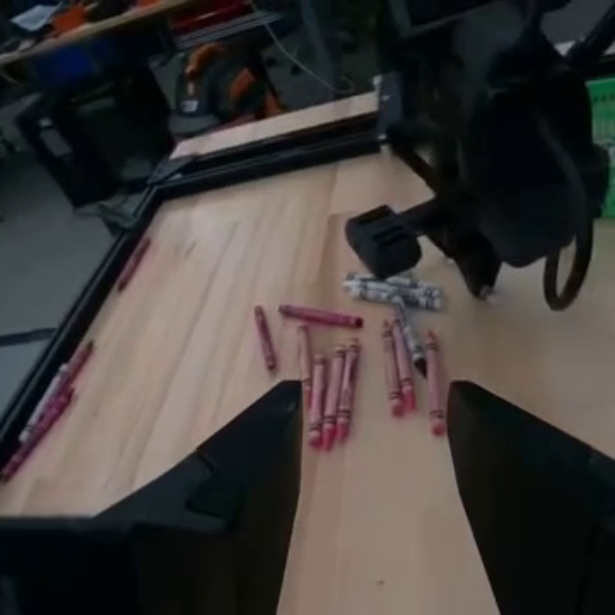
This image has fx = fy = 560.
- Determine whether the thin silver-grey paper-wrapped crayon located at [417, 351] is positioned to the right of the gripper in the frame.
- Yes
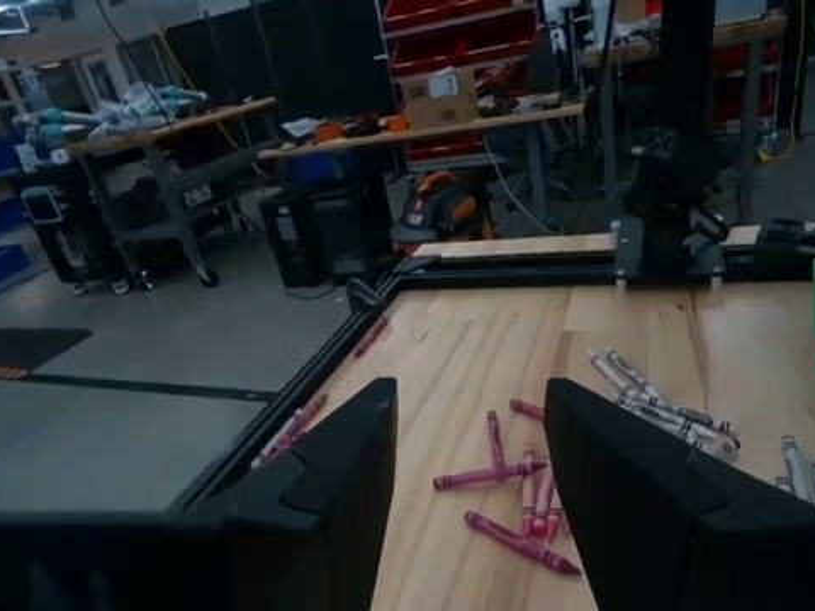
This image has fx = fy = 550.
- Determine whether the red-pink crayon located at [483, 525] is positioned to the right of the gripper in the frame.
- Yes
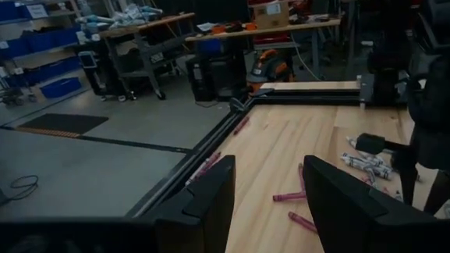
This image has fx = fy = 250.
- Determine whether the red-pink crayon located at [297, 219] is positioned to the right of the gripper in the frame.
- Yes
